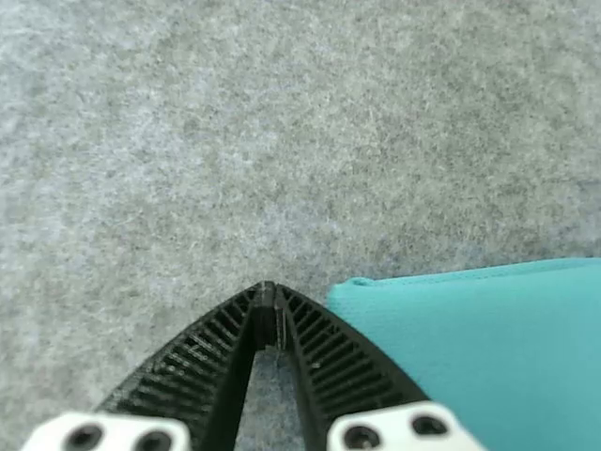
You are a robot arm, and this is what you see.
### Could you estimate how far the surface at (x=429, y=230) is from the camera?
It's about 0.133 meters away.

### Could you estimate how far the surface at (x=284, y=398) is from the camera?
It's about 0.123 meters away.

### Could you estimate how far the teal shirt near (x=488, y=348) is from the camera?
It's about 0.111 meters away.

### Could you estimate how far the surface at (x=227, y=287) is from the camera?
It's about 0.127 meters away.

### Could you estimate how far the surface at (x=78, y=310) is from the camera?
It's about 0.124 meters away.

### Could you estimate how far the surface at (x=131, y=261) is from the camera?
It's about 0.127 meters away.

